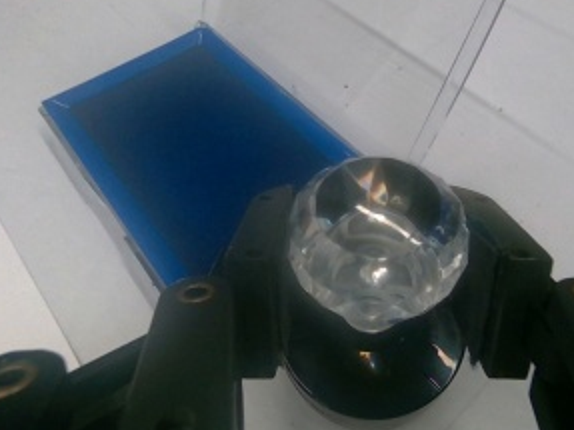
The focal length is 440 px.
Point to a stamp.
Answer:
(375, 241)

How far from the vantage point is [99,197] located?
18.1cm

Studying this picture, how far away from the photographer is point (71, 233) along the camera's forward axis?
0.592ft

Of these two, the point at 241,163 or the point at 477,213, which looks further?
the point at 241,163

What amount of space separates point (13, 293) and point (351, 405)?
13.7 cm

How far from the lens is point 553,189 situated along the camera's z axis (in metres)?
0.167

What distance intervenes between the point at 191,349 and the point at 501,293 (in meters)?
0.052

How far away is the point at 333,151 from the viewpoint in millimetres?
169

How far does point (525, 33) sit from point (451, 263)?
0.670ft

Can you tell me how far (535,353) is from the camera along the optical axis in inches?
2.77

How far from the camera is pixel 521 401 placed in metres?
0.128

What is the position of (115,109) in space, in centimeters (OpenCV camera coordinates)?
(-7.4, -4.6, 19.6)

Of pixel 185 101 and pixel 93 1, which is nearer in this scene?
pixel 185 101

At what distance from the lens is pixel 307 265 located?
0.260 feet

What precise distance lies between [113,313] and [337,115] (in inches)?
4.87

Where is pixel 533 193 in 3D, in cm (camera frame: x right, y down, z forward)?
(10.0, -0.9, 16.7)

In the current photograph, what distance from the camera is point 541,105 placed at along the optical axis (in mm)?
192

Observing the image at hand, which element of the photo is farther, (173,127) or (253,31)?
(253,31)
